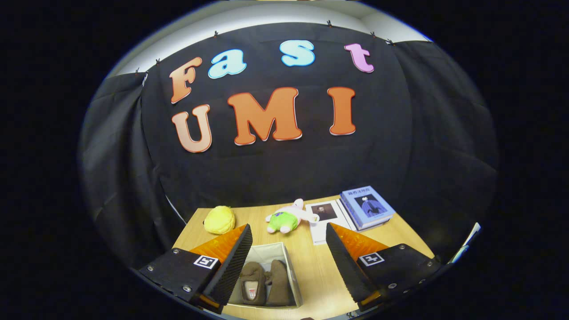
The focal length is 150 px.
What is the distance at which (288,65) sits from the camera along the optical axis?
1.909 feet

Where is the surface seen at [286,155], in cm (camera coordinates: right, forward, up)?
(-0.6, 78.5, 6.2)

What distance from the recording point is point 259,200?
0.899 m

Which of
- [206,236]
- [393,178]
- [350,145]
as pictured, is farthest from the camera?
[393,178]

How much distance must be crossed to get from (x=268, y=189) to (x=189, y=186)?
0.585 meters

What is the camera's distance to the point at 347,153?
79.0 centimetres

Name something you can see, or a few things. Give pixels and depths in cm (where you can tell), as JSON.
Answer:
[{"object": "white book", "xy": [326, 219]}, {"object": "blue book", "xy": [366, 206], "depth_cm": 52.5}, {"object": "yellow plush ball", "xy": [219, 219], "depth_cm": 54.9}, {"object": "open white storage box", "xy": [291, 266]}, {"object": "table", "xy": [320, 275]}]

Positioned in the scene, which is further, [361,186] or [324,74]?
[361,186]

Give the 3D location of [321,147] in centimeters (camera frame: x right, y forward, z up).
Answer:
(18.0, 77.1, 11.5)

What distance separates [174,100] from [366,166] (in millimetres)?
1314

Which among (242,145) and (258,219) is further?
(242,145)

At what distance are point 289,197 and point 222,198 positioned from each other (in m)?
0.456

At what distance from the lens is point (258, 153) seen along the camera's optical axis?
774 mm

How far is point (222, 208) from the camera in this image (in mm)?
613

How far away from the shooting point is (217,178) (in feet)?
2.728

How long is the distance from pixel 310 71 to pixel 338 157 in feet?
1.876

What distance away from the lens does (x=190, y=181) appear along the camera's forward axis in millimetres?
840

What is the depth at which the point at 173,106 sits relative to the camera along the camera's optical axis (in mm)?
626
